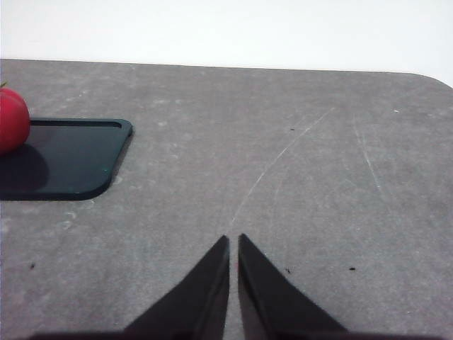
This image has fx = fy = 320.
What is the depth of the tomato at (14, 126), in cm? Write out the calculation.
Real size ≈ 6.2 cm
Edge pixels: (14, 91), (14, 149)
Apparent size = 149 - 91 = 58 px
Distance = focal length × real size / apparent size = 320 × 6.2 / 58 = 34.2 cm
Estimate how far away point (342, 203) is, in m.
0.326
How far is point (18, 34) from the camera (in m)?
0.627
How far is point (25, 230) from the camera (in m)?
0.273
